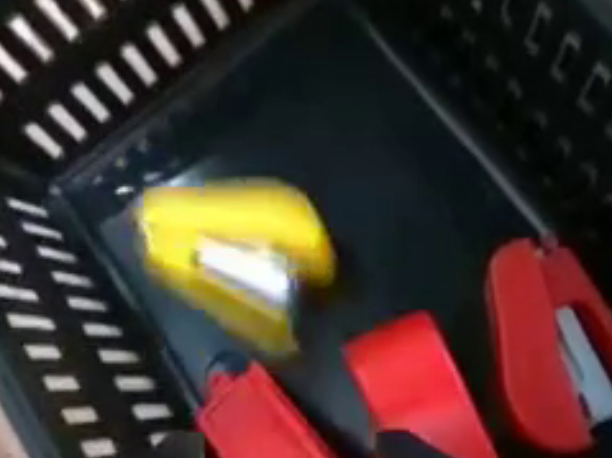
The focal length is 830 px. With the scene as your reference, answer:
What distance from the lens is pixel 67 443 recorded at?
0.129 metres

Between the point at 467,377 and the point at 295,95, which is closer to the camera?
the point at 467,377

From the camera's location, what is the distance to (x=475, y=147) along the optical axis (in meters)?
0.178

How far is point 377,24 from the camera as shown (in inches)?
7.47

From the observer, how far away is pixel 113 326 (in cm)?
17.2

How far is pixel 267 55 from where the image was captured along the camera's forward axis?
19.4cm

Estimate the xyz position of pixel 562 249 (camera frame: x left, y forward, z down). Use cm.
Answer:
(-4.6, 15.6, 0.4)

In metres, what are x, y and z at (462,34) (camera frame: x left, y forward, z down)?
(-0.029, 0.166, -0.036)

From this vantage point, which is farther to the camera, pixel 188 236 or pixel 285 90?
pixel 285 90

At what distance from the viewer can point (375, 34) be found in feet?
0.624

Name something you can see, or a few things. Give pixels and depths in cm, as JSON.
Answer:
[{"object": "yellow stapler", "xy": [236, 257], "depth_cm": 16.7}]

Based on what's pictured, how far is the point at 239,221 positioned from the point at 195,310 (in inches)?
0.97

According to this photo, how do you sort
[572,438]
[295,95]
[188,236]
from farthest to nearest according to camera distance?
[295,95] > [188,236] > [572,438]

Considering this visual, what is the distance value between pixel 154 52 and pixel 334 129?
4.3cm

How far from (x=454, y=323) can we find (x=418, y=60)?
5.7 centimetres

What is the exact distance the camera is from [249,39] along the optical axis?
0.195 meters

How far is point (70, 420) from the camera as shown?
0.135 metres

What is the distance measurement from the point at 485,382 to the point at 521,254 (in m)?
0.027
